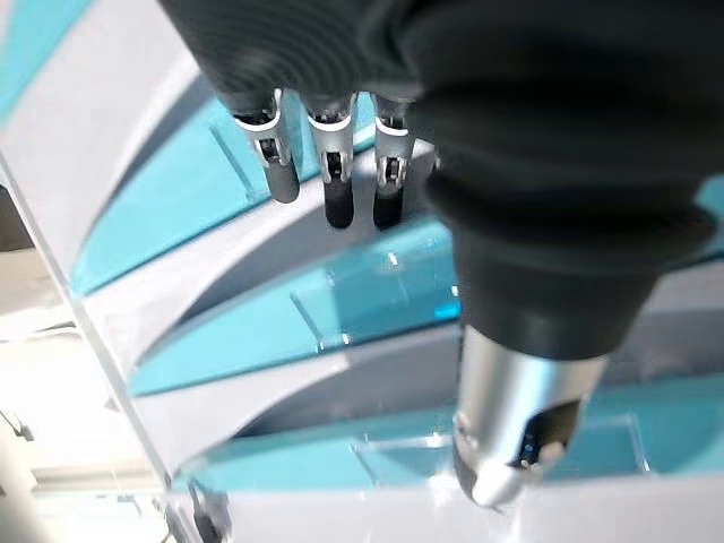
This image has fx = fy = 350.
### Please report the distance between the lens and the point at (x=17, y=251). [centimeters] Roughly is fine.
That's 96 centimeters.

